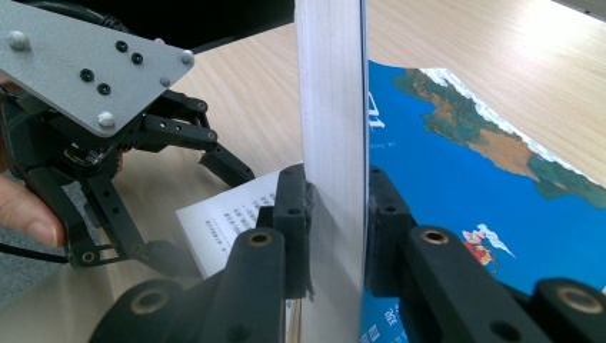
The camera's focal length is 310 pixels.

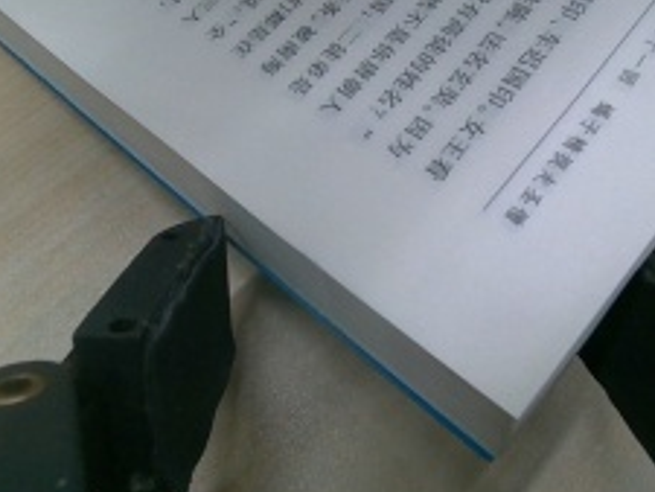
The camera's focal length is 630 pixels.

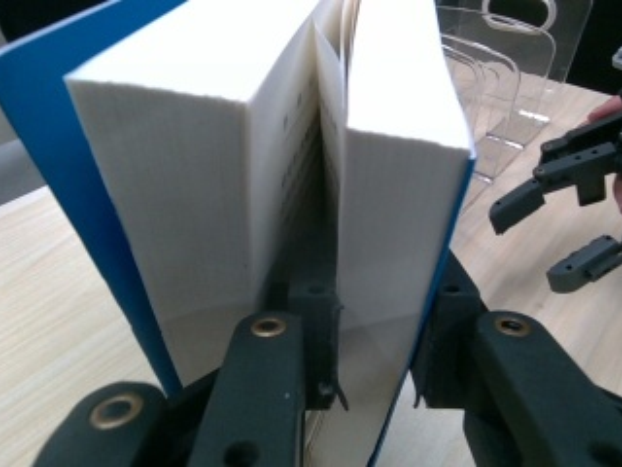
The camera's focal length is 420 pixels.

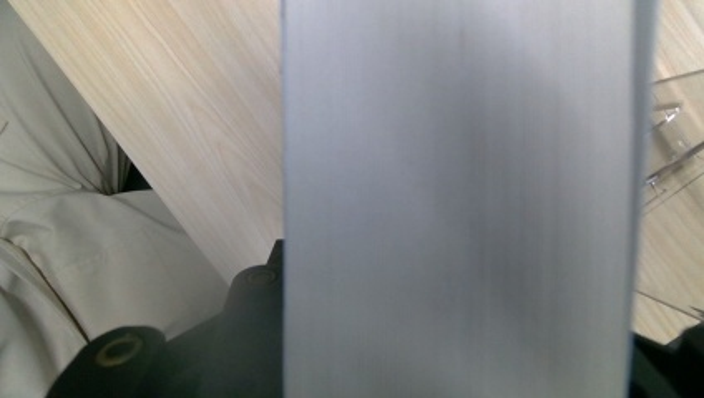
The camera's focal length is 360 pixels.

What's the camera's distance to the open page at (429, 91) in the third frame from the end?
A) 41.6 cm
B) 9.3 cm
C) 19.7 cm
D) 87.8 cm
B) 9.3 cm
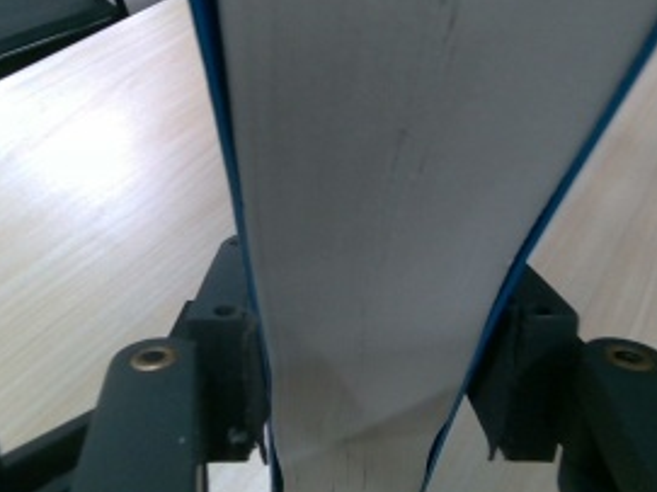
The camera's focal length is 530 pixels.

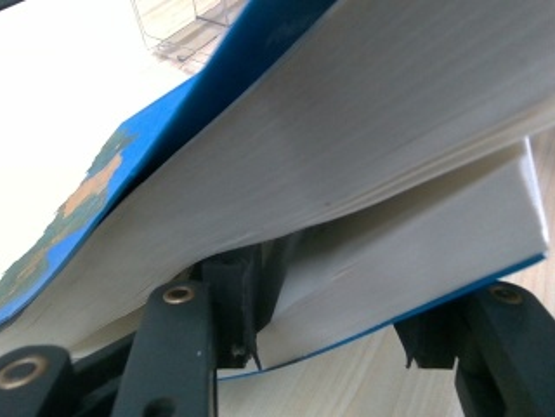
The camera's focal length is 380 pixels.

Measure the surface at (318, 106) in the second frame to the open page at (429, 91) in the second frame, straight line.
1.7 cm.
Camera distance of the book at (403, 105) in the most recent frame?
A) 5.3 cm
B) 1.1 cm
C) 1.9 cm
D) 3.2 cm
A) 5.3 cm
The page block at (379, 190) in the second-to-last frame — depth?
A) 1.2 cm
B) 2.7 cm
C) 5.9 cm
C) 5.9 cm
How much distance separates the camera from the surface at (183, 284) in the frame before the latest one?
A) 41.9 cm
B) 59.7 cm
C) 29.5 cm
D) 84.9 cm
C) 29.5 cm
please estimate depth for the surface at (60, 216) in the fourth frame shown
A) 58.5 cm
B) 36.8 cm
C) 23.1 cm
B) 36.8 cm
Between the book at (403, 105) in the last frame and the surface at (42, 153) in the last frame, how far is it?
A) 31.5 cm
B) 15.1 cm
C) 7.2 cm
A) 31.5 cm
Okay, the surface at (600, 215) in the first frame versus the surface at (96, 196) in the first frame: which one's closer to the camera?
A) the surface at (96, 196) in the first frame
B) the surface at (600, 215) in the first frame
A) the surface at (96, 196) in the first frame
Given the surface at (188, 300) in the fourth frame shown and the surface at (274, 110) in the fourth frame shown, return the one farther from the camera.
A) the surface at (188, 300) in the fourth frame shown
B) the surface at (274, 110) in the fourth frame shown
A) the surface at (188, 300) in the fourth frame shown
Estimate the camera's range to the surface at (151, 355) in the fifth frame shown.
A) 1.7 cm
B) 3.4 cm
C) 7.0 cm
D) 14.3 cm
C) 7.0 cm
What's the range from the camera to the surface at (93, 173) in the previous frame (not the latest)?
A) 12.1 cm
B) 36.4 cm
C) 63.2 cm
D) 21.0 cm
B) 36.4 cm
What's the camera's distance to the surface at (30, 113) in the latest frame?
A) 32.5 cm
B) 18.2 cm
A) 32.5 cm
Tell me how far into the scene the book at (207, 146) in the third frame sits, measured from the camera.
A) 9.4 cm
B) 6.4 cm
B) 6.4 cm
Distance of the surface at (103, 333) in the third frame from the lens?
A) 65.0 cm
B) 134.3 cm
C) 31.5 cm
C) 31.5 cm
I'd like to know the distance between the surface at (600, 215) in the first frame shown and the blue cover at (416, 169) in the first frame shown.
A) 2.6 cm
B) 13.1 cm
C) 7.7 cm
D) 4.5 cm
B) 13.1 cm
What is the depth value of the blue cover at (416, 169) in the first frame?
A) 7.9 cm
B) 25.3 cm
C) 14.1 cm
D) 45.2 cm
B) 25.3 cm
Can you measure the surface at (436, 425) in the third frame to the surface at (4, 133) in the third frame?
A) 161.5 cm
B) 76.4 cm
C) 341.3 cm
A) 161.5 cm
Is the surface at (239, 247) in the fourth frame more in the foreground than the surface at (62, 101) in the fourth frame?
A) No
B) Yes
B) Yes
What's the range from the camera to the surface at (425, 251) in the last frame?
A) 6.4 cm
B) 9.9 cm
A) 6.4 cm
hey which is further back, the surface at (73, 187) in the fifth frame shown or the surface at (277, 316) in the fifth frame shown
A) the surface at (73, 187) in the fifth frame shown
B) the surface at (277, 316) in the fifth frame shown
A) the surface at (73, 187) in the fifth frame shown
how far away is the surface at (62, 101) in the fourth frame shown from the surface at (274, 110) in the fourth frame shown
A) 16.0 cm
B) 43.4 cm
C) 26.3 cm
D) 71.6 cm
C) 26.3 cm
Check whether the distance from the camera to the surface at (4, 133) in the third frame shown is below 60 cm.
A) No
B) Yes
A) No
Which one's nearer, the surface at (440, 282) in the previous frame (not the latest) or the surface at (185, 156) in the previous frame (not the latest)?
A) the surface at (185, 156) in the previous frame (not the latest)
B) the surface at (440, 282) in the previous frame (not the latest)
B) the surface at (440, 282) in the previous frame (not the latest)
